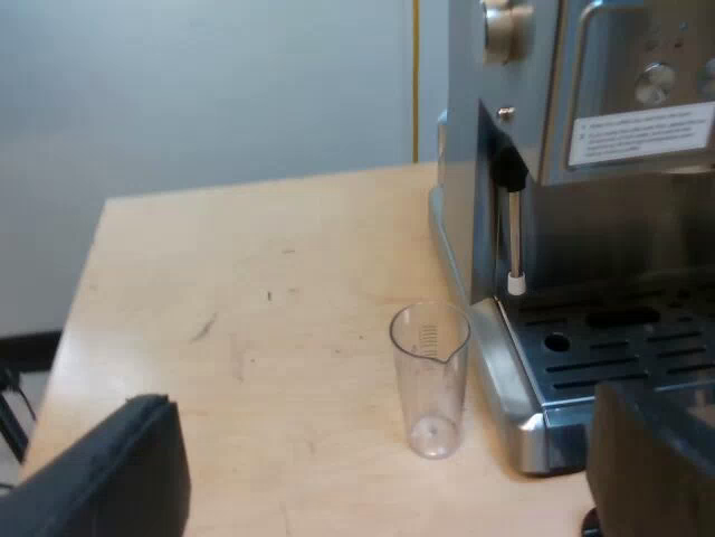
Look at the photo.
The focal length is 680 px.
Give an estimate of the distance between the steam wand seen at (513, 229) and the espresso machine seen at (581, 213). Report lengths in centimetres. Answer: 5.9 cm
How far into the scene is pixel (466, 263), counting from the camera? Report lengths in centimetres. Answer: 53.2 cm
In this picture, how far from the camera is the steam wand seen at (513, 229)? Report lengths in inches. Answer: 18.5 in
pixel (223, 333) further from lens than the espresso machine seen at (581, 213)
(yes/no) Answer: yes
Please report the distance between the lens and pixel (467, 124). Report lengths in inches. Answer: 19.2 in
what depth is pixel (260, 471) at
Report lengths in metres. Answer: 0.496 m
